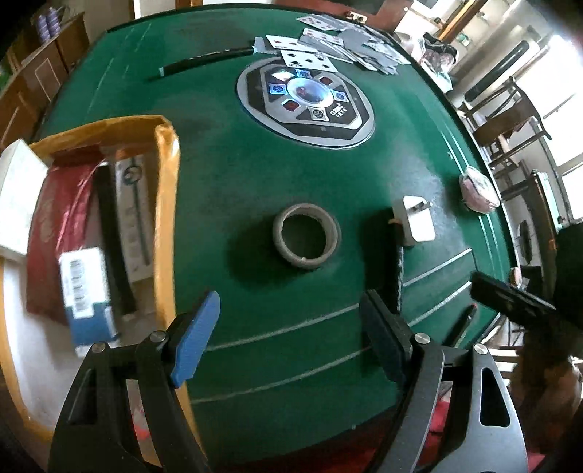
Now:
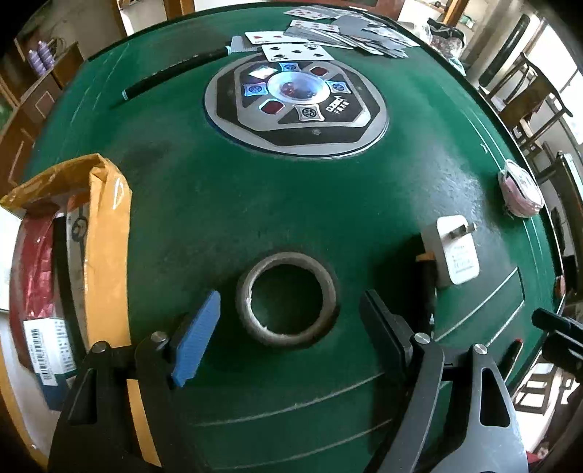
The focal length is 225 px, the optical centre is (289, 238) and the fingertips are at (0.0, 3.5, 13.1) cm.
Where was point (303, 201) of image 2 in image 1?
[314, 175]
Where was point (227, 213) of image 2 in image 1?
[259, 177]
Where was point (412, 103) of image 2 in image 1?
[395, 115]
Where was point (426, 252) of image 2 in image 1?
[395, 218]
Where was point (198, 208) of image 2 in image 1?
[236, 171]
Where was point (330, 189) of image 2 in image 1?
[331, 170]
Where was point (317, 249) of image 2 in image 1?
[324, 207]
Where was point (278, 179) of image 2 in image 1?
[296, 158]
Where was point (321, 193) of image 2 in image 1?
[325, 171]
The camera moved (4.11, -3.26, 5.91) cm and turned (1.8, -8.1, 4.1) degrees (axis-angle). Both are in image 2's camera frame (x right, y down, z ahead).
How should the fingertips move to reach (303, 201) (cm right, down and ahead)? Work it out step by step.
Match in image 1: (314, 175)
Lens distortion: small
Without the rotation = (314, 175) rotated by (-1.8, 8.1, -4.1) degrees = (342, 178)
Shift in x = 342 - 303 = 39 px
Pixels from centre = 342 - 289 = 53 px
Depth = (focal length · move right - pixels from centre · move ahead) / shift = (225 · 4.11 - 53 · 5.91) / 39 = (924.75 - 313.23) / 39 = 611.52 / 39 = 15.7 cm
Right of the camera = (x - centre x) · depth / focal length = (303 - 289) · 15.7 / 225 = 1.0 cm
Down from the camera = (y - centre y) · depth / focal length = (201 - 238) · 15.7 / 225 = -2.6 cm
Offset = (right, down, depth) - fingertips = (1.0, -2.6, 15.7) - (0.0, 3.5, 13.1) = (1.0, -6.1, 2.6) cm
Between the fingers? no
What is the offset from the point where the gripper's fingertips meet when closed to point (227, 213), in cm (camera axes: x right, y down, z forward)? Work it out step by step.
Match in image 1: (259, 177)
Lens distortion: small
Without the rotation = (259, 177) rotated by (-1.8, 8.1, -4.1) degrees = (287, 186)
Shift in x = 287 - 227 = 60 px
Pixels from centre = 287 - 289 = -2 px
Depth = (focal length · move right - pixels from centre · move ahead) / shift = (225 · 4.11 - (-2) · 5.91) / 60 = (924.75 - (-11.82)) / 60 = 936.57 / 60 = 15.6 cm
Right of the camera = (x - centre x) · depth / focal length = (227 - 289) · 15.6 / 225 = -4.3 cm
Down from the camera = (y - centre y) · depth / focal length = (213 - 238) · 15.6 / 225 = -1.7 cm
Offset = (right, down, depth) - fingertips = (-4.3, -1.7, 15.6) - (0.0, 3.5, 13.1) = (-4.3, -5.2, 2.5) cm
Between the fingers? no
